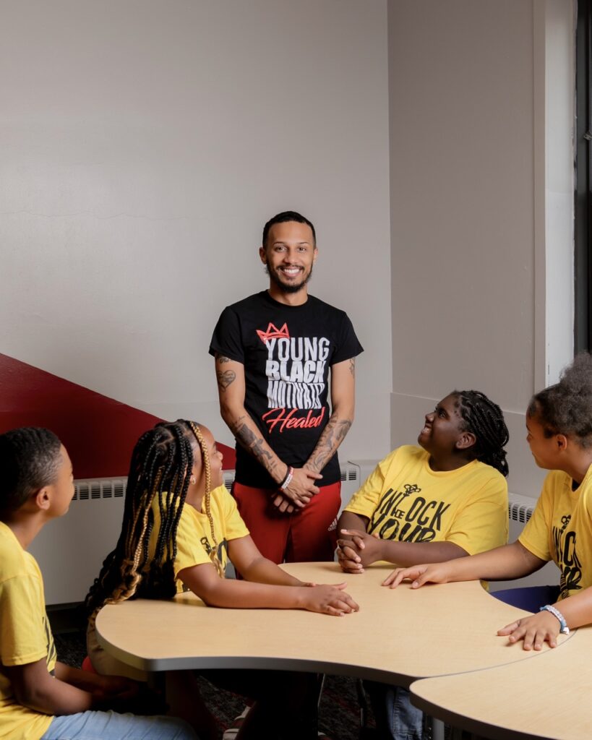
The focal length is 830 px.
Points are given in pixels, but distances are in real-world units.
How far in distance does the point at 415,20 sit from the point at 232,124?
981mm

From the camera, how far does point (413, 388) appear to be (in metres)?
4.02

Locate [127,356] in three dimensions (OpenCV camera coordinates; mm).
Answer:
(-764, -61, 3787)

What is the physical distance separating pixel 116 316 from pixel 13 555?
2.22m

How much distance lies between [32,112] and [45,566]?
195 centimetres

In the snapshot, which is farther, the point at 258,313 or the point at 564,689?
the point at 258,313

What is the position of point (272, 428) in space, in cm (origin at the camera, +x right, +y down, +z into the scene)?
(-8, 19, 278)

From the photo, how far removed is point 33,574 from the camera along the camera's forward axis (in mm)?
1663

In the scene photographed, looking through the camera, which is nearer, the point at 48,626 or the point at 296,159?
the point at 48,626

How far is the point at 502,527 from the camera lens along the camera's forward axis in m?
2.35

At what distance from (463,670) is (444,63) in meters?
2.88

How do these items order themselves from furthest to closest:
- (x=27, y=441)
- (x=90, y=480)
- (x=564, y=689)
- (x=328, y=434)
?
(x=90, y=480) → (x=328, y=434) → (x=27, y=441) → (x=564, y=689)

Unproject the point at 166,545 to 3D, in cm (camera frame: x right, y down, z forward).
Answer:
(-30, 41, 193)

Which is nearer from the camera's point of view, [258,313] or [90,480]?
[258,313]

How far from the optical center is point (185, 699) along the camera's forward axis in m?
1.84

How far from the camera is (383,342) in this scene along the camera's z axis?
4.20 metres

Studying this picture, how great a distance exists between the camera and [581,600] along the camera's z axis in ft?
5.69

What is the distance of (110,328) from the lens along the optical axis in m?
3.75

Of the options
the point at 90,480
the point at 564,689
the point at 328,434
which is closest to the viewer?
the point at 564,689

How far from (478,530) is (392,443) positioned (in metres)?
1.87

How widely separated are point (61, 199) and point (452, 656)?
280 cm

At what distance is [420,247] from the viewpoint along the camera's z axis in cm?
392

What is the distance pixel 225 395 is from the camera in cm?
275
